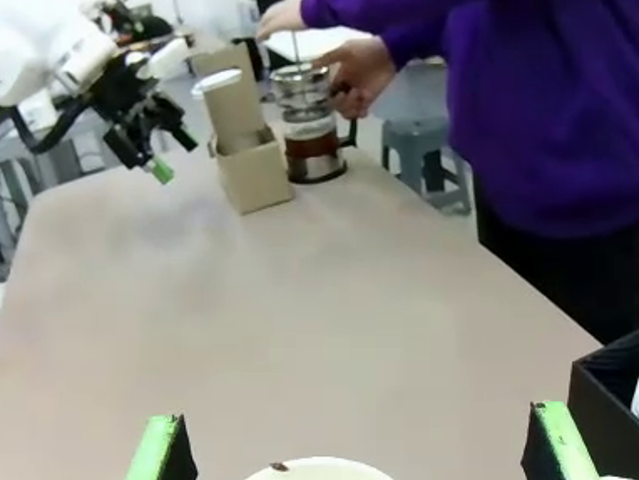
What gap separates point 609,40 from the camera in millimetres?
563

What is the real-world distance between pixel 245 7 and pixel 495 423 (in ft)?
21.371

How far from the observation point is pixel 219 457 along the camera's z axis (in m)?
0.476

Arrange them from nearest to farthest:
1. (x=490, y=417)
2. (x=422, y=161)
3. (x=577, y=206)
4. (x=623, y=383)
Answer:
(x=623, y=383)
(x=490, y=417)
(x=577, y=206)
(x=422, y=161)

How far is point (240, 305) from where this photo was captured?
674 mm

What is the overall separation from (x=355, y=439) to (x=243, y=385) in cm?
13.1

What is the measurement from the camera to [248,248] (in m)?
0.788

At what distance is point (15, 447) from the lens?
20.36 inches

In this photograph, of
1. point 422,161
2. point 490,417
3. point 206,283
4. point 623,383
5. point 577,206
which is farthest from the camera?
point 422,161

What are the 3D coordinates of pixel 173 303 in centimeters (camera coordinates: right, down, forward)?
(-17.1, 7.4, 69.8)

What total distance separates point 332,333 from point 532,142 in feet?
1.017

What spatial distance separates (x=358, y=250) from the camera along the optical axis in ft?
2.404

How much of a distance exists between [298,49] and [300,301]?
1486 mm

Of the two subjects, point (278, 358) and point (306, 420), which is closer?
point (306, 420)

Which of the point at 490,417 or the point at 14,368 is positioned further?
the point at 14,368

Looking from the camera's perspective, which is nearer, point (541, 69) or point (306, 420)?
point (306, 420)

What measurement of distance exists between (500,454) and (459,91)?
47.0 centimetres

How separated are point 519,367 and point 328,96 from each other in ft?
1.838

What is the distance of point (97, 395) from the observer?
1.874 ft

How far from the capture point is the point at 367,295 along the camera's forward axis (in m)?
0.648

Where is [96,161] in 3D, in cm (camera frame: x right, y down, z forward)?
(-126.7, -45.4, 329.6)

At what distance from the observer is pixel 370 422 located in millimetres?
484

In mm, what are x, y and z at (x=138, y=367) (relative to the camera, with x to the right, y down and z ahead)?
(-187, 130, 601)
